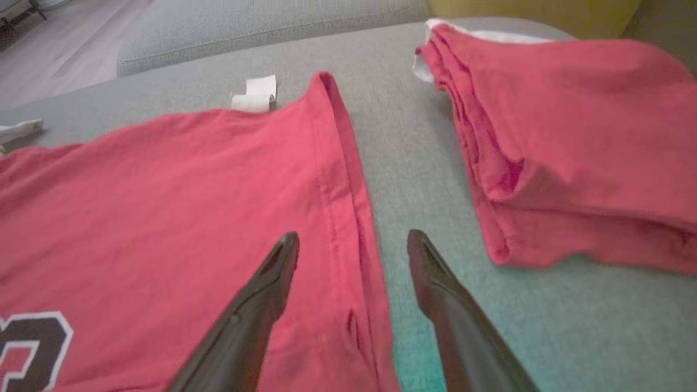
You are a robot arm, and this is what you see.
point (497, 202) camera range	11.7 cm
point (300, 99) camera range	18.9 cm
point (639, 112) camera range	13.3 cm
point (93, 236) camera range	14.6 cm
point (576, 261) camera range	12.3 cm
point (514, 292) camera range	11.8 cm
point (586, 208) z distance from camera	11.0 cm
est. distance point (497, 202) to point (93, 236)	21.2 cm
